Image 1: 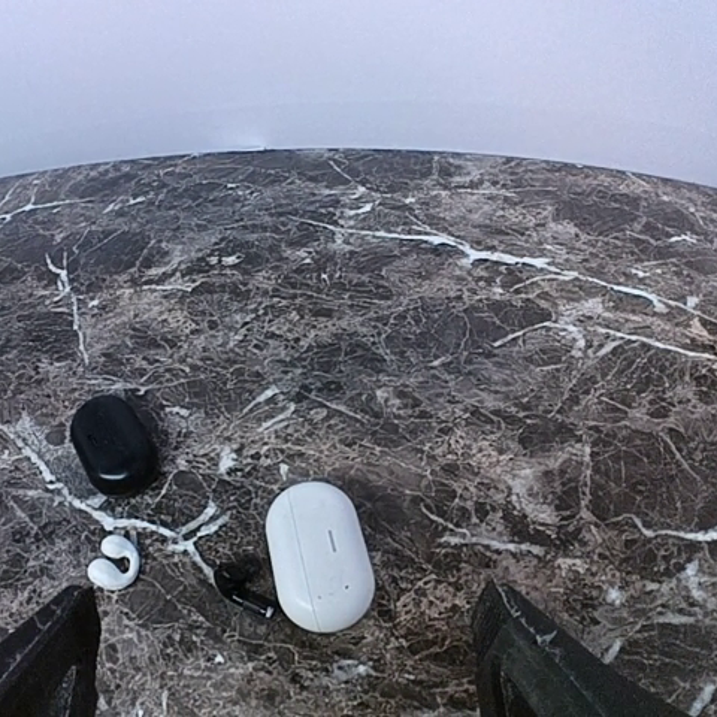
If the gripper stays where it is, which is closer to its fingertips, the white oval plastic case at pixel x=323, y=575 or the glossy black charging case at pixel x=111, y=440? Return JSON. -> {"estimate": "white oval plastic case"}
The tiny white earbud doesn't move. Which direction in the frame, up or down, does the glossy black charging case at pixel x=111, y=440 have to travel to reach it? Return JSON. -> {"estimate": "down"}
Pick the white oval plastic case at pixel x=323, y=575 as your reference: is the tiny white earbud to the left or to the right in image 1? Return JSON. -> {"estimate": "left"}
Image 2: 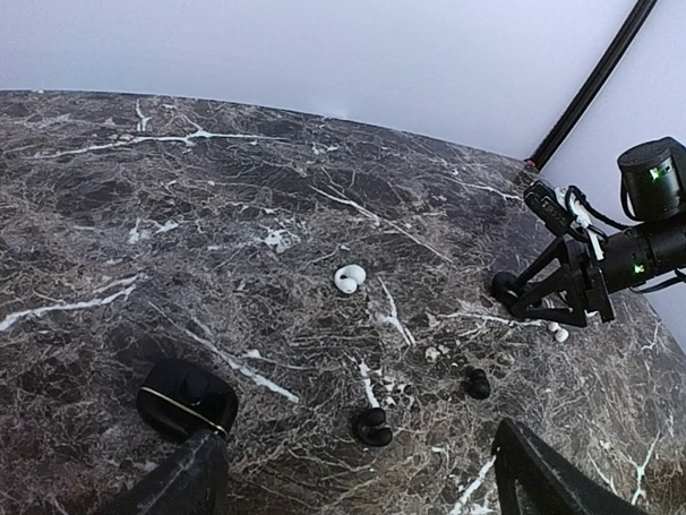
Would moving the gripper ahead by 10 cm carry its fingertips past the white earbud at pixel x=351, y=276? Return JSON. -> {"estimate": false}
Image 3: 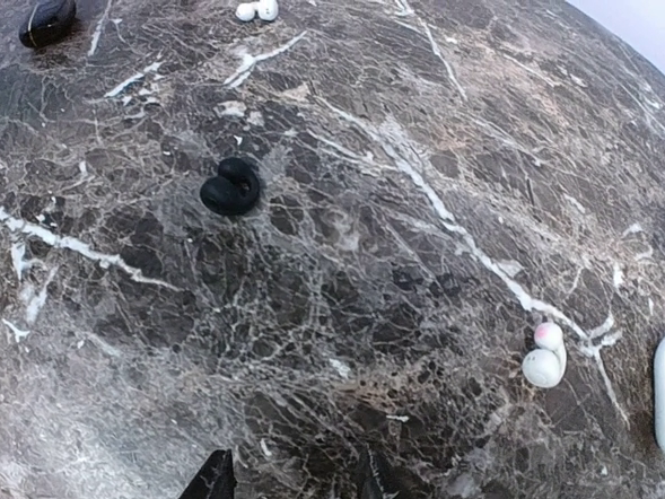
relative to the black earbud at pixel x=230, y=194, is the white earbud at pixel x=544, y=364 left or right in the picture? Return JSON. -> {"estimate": "right"}
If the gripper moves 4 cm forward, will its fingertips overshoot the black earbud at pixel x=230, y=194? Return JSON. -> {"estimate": false}
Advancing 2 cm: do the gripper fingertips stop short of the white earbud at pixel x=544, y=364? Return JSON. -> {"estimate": true}
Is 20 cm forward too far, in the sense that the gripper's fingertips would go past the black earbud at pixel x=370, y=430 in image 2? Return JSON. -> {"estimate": true}
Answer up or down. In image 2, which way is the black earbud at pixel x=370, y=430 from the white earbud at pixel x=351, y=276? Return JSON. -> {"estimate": "down"}
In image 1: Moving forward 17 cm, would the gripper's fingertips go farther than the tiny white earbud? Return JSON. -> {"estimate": true}
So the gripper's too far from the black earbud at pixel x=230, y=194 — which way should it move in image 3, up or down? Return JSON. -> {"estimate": "up"}
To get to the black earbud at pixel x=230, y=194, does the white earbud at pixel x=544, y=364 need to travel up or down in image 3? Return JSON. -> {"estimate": "up"}
